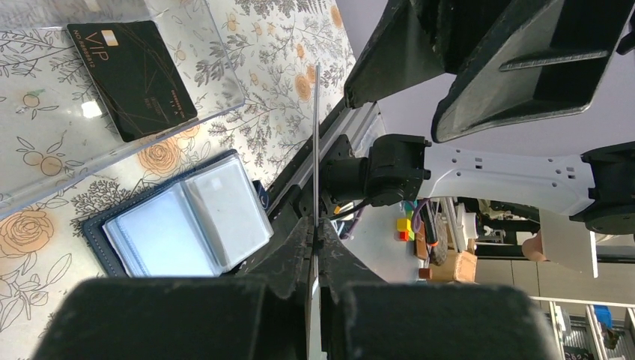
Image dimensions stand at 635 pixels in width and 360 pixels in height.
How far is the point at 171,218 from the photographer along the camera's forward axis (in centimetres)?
26.7

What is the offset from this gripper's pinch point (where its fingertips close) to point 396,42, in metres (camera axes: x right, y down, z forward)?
(0.040, -0.087, 0.007)

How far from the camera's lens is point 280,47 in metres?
0.440

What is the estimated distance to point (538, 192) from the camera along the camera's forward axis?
38.3 cm

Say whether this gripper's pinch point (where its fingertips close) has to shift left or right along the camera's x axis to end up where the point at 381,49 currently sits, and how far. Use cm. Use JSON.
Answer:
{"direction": "right", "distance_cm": 3.2}

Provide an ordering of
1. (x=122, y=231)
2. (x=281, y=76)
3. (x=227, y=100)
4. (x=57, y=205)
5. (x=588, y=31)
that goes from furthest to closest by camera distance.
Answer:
1. (x=281, y=76)
2. (x=227, y=100)
3. (x=122, y=231)
4. (x=57, y=205)
5. (x=588, y=31)

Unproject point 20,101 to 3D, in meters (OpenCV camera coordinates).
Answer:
(-0.184, -0.050, 0.197)

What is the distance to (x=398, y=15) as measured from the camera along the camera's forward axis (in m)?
0.149

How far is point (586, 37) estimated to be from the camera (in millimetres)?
128

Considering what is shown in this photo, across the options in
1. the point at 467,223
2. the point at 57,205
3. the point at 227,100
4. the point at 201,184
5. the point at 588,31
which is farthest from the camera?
the point at 467,223

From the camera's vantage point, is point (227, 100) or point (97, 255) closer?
point (97, 255)

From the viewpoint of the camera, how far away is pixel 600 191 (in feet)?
1.204

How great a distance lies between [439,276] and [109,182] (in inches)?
128.12

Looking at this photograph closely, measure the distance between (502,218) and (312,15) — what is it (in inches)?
47.69

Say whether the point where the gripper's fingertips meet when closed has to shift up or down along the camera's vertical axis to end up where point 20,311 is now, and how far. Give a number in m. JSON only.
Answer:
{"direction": "down", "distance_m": 0.057}

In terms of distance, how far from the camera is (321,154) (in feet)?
1.643

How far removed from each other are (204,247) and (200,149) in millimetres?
93

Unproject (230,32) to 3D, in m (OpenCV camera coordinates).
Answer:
(-0.100, -0.169, 0.360)

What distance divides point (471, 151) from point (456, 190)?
0.182 feet

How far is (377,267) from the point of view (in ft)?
2.106

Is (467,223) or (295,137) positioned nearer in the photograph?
(295,137)

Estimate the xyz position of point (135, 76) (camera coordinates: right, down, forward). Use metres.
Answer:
(-0.146, -0.085, 0.254)

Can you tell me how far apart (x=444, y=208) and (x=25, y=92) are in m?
1.328

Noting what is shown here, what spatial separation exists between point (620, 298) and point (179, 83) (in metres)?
4.829

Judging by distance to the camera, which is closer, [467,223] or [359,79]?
[359,79]

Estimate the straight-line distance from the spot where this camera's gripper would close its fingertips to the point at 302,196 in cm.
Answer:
28.7

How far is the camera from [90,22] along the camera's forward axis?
0.776 feet
